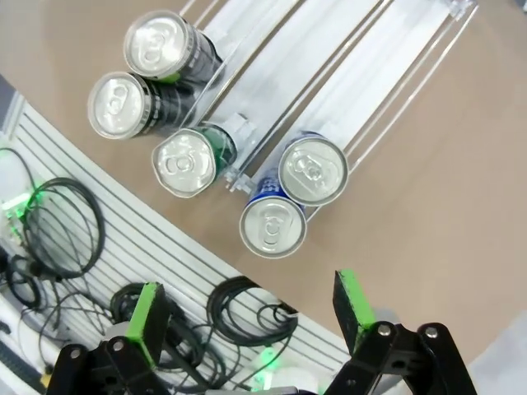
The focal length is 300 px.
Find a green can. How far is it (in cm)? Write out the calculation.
Pixel: (189, 160)
Endpoints: (174, 134), (213, 181)
Size in pixels = sqrt((213 - 174)^2 + (181 - 134)^2) = 61 px
Actual size ≈ 4.6 cm
Distance from the camera = focal length * actual size / size in pixels = 300 * 4.6 / 61 = 22.6 cm
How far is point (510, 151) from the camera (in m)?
0.319
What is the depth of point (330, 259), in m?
0.382
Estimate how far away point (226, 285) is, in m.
0.558
